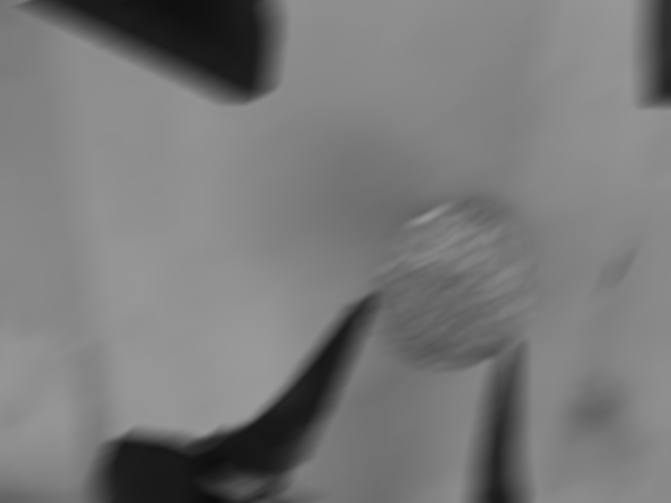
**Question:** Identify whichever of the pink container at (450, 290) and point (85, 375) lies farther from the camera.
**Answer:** point (85, 375)

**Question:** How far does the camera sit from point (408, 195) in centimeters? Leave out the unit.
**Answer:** 38.2

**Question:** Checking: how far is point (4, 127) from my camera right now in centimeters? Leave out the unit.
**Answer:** 42.2

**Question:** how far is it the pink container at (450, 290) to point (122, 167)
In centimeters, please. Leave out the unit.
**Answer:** 15.6

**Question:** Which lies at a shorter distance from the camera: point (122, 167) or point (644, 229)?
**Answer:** point (644, 229)

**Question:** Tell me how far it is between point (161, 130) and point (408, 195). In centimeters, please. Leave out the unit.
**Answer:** 10.5

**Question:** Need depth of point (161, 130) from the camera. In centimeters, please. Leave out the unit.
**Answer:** 39.9

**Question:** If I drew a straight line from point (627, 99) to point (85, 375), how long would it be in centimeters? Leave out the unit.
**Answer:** 32.6

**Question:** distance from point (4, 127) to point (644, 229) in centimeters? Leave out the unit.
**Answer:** 27.4

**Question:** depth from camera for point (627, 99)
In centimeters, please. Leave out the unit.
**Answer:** 32.6

